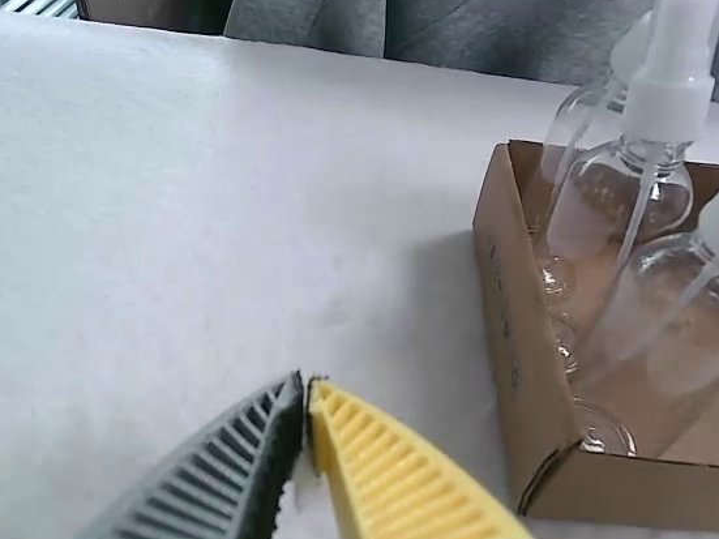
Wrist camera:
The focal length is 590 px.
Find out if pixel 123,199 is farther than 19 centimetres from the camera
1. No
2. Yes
2
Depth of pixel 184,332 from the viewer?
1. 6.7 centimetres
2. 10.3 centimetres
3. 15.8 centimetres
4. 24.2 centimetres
4
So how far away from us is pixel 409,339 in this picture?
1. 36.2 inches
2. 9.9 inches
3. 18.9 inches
2
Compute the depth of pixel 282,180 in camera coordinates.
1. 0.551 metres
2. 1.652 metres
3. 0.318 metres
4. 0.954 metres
3
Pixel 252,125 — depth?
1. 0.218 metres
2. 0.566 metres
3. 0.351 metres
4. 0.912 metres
3
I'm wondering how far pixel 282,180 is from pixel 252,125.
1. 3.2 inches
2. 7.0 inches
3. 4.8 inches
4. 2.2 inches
4
